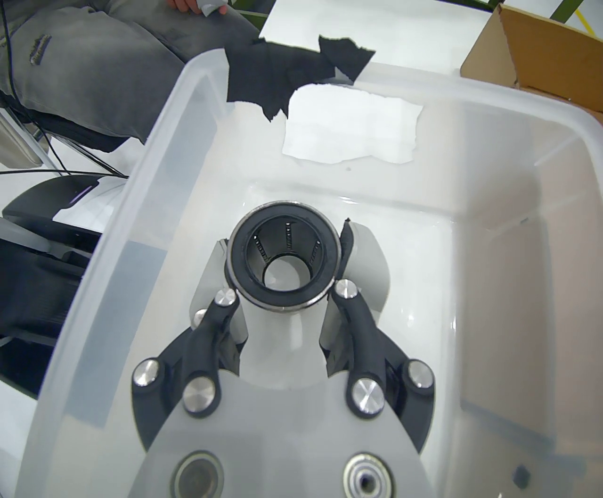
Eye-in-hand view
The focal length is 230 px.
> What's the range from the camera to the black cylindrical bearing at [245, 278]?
About 10.1 cm from the camera.
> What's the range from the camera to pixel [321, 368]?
About 14.9 cm from the camera.
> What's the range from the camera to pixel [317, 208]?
About 18.5 cm from the camera.
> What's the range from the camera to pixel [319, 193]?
About 18.7 cm from the camera.
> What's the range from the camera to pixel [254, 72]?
About 10.7 cm from the camera.
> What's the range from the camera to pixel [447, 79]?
About 9.3 cm from the camera.
